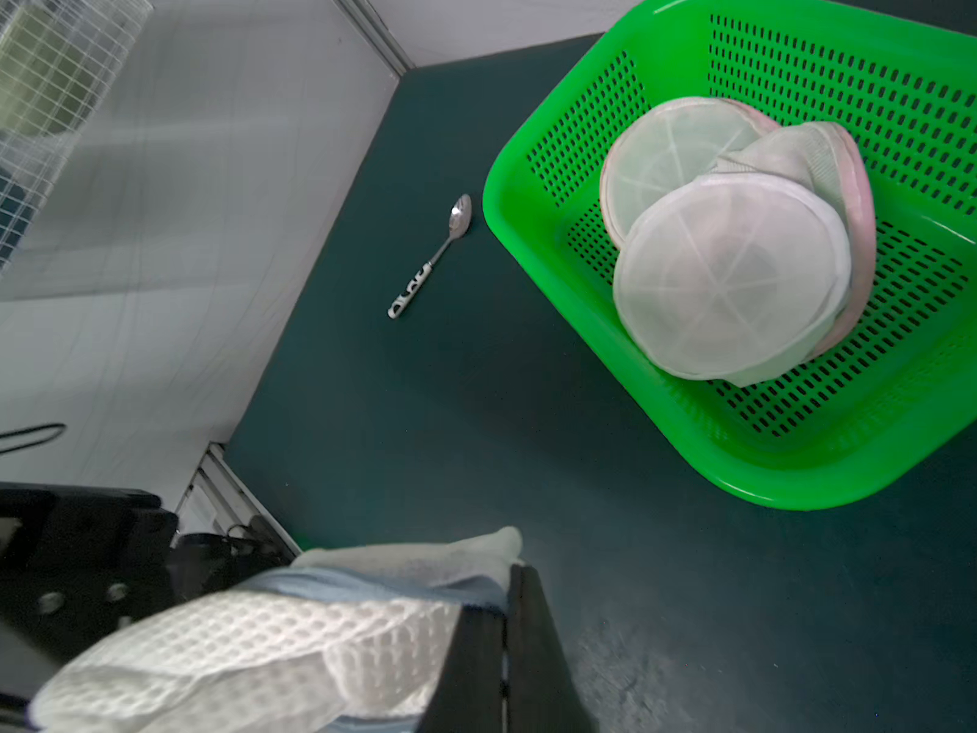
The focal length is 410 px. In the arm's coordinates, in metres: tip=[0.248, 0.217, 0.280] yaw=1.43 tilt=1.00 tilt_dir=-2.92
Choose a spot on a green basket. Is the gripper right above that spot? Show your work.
Green basket: pixel (953, 108)
Spot straight below the gripper: (675, 575)
Error right in the image ~ 0.213 m
Error up in the image ~ 0.243 m
Image right, in the arm's axes = (cos(yaw), sin(yaw)) = (cos(1.43), sin(1.43)) = (0.140, 0.990)
Image up, in the arm's axes = (-sin(yaw), cos(yaw)) = (-0.990, 0.140)
Move = error right * image right + error up * image up = 0.213 * (0.140, 0.990) + 0.243 * (-0.990, 0.140) = (-0.211, 0.245) m
Target = tip + move = (0.248, 0.217) + (-0.211, 0.245) = (0.037, 0.462) m
Distance to move = sqrt((-0.211)**2 + 0.245**2) = 0.323 m
Lined up (within 0.02 m)? 0.323 >= 0.02, so no
